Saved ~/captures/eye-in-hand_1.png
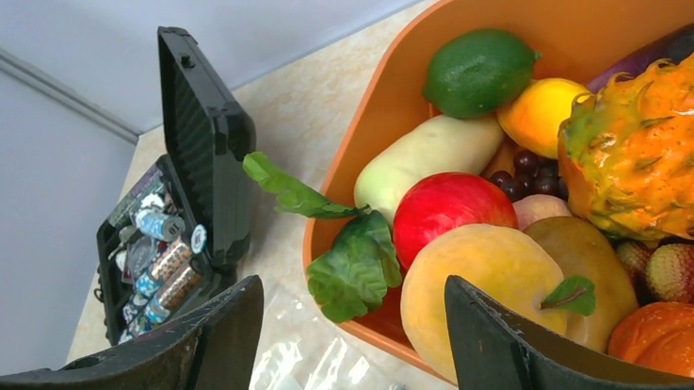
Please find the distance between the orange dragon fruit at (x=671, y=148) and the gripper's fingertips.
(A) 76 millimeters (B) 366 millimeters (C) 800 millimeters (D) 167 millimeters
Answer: (D)
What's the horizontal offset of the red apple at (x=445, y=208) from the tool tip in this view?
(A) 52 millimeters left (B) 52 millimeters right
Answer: (B)
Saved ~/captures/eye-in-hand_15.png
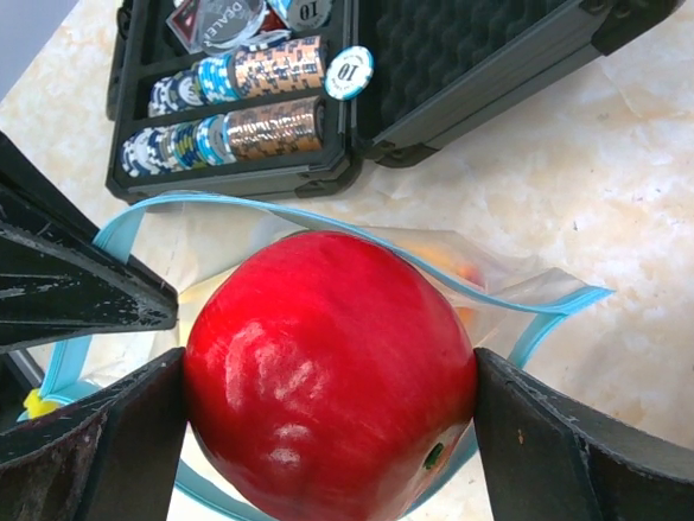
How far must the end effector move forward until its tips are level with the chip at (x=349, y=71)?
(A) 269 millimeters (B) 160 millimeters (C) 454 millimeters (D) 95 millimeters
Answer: (A)
